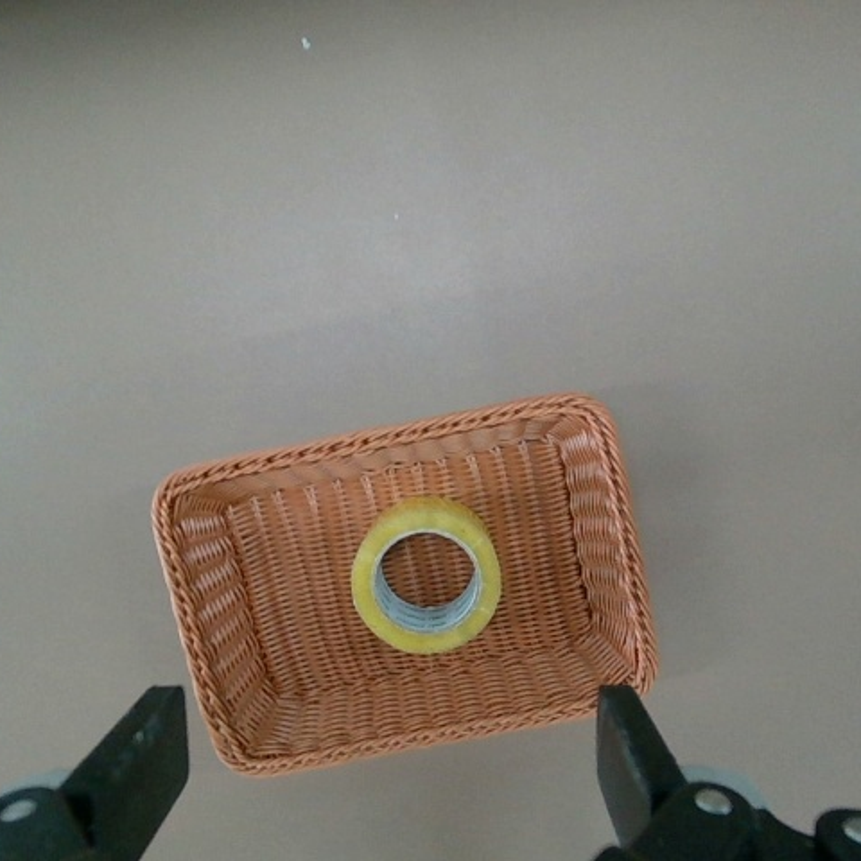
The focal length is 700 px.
how far sideways is the brown basket @ (259, 530) from the tool tip
Use a full sentence.
The off-center distance of the brown basket @ (259, 530) from the gripper centerline is 0.133 m to the left.
How far must the jaws travel forward to reach the level of the tape @ (406, 626)? Use a full sentence.
The gripper's remaining advance to be level with the tape @ (406, 626) is 0.351 m.
